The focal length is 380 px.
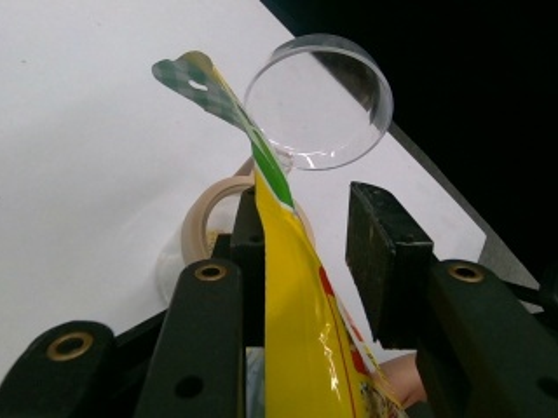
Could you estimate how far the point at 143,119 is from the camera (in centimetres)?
32.1

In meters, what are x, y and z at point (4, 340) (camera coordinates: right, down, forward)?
(-0.161, 0.077, 0.218)

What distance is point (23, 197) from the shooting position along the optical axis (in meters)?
0.253

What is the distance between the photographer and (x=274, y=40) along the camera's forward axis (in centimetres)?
44.3

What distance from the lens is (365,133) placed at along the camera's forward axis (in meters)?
0.215

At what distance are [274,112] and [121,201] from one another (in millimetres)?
144

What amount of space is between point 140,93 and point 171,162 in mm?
71

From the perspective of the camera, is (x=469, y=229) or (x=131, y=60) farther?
(x=469, y=229)

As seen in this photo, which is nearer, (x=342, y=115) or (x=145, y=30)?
(x=342, y=115)

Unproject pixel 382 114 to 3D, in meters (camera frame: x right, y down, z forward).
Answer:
(0.055, -0.051, 0.201)

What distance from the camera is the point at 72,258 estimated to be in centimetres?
25.2

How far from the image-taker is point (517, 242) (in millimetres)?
1084

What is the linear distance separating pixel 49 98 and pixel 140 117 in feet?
0.222

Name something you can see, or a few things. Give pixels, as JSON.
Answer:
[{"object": "clear plastic cup", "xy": [316, 100]}, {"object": "bag", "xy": [299, 331]}]

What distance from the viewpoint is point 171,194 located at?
12.02 inches

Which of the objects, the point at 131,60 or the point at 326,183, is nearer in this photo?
the point at 131,60

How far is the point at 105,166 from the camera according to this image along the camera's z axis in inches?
11.38
